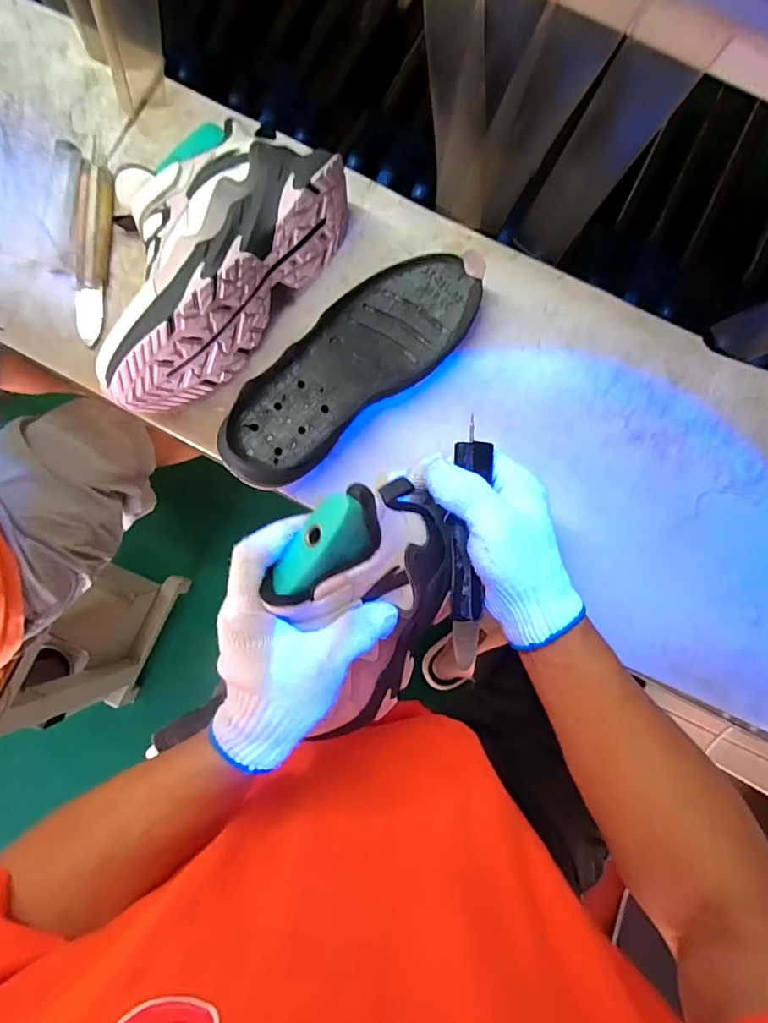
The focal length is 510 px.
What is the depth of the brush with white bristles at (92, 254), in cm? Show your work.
Edges: (96, 163), (87, 347)
Physical span parallel to the image plane ~ 16.6 cm
Span in the image = sqrt((96 - 87)**2 + (347 - 163)**2) = 184 px
Distance = focal length * physical span / span in the image = 510 * 16.6 / 184 = 46.0 cm
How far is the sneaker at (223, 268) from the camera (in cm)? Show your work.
Edges: (227, 120), (225, 384)
Physical span parallel to the image plane ~ 21.3 cm
Span in the image = sqrt((227 - 225)**2 + (384 - 120)**2) = 264 px
Distance = focal length * physical span / span in the image = 510 * 21.3 / 264 = 41.1 cm
